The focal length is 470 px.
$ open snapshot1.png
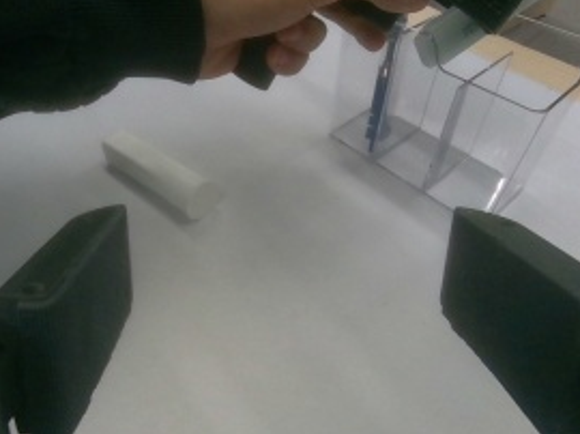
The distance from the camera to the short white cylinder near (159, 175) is 29.2 centimeters.
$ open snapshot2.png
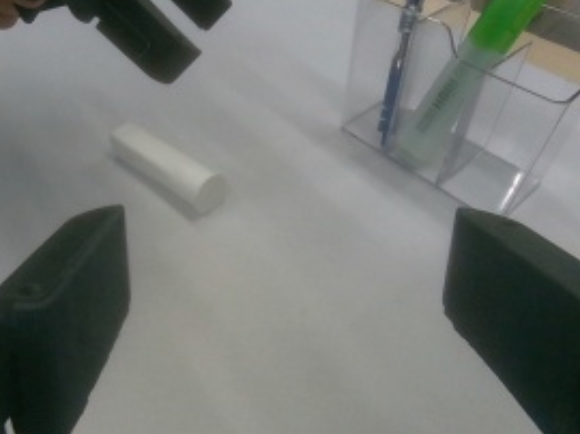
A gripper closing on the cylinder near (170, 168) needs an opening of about 2.3 centimeters.
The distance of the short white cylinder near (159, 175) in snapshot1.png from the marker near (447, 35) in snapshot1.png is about 18.5 centimeters.
